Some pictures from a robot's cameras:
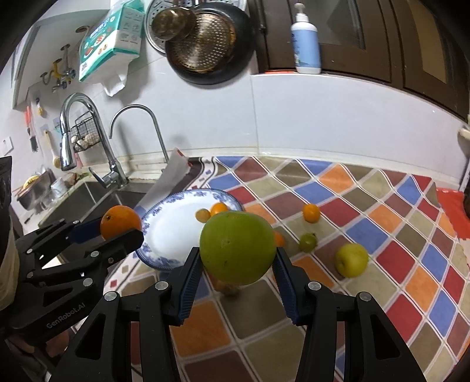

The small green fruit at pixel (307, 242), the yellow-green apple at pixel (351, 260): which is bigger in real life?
The yellow-green apple.
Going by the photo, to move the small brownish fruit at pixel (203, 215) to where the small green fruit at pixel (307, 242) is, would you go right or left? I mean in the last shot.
Right.
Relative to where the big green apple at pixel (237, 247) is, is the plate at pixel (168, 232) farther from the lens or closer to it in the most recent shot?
Farther.
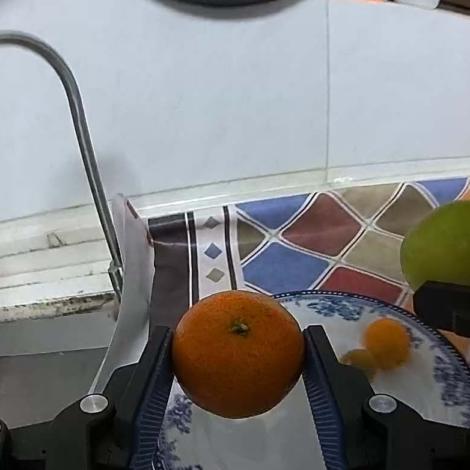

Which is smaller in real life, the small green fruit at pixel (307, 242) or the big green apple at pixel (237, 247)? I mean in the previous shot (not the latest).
The small green fruit.
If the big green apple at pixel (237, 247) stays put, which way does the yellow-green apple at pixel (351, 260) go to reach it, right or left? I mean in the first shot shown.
Left.
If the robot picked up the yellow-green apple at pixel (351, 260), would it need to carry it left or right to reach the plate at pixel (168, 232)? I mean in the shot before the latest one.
Left.
